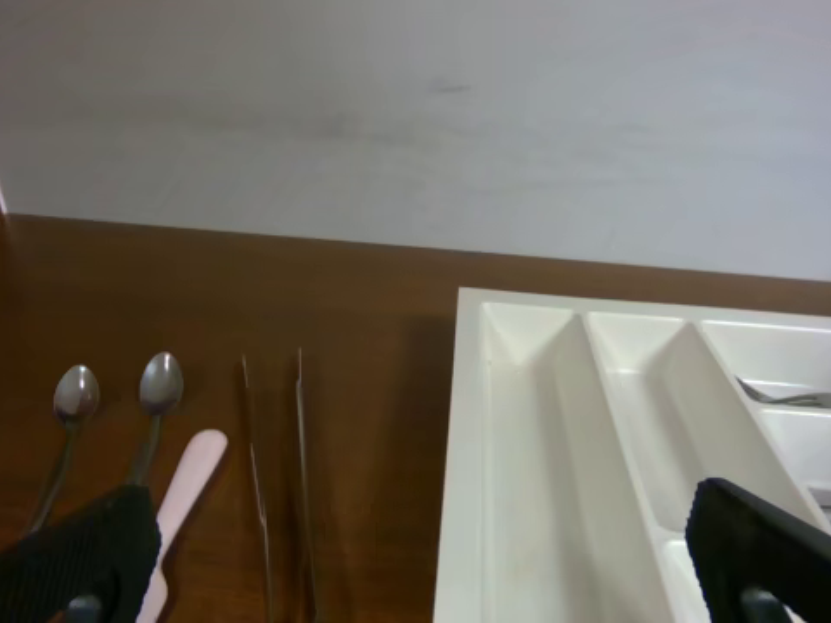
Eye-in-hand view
1. If the camera had to face the white plastic spoon near column 205, row 450 squarely, which way would it rotate, left or right?
A) left
B) right
A) left
2. Fill the blank with right or left so the sentence is correct for the camera view: 'The gripper is not to the ___ of the white plastic spoon near column 205, row 450.'
A) right
B) left
B) left
3. A crop window starts centred on the image; to bring it closer to the metal spoon near column 161, row 378, should it slide left or right?
A) right
B) left
B) left
